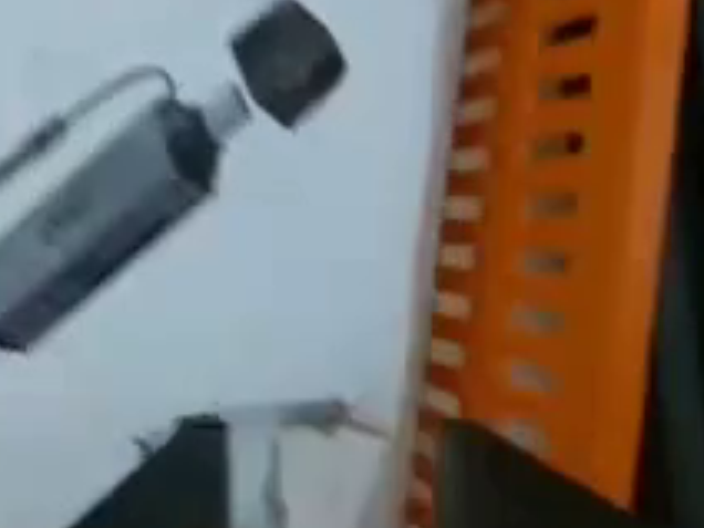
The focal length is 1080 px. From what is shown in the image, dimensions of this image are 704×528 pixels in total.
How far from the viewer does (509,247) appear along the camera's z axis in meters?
0.14

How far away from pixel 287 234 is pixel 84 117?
0.03 meters

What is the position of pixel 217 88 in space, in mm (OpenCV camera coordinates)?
(-18, -23, 142)

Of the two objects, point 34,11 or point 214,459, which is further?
point 34,11

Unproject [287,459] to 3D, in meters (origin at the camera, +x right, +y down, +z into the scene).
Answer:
(-0.009, 0.026, 0.146)

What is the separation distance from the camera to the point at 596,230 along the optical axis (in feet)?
0.40

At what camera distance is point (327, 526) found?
0.15m

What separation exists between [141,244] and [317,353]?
0.03 m

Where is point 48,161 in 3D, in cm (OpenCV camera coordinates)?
(-4.0, -1.4, 13.8)

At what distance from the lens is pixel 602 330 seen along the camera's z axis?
0.12m

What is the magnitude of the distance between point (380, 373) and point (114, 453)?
3.8cm

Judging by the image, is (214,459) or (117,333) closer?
(214,459)

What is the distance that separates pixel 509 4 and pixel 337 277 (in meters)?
0.04

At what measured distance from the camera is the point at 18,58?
137 mm

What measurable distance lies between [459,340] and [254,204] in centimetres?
3.3

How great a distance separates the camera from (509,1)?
0.475 feet

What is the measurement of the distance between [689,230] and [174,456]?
0.10 metres

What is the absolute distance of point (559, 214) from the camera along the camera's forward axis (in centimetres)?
13.0

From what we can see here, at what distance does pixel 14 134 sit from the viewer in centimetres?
13.7

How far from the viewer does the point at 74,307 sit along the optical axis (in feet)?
0.46

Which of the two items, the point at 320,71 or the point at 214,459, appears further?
the point at 320,71
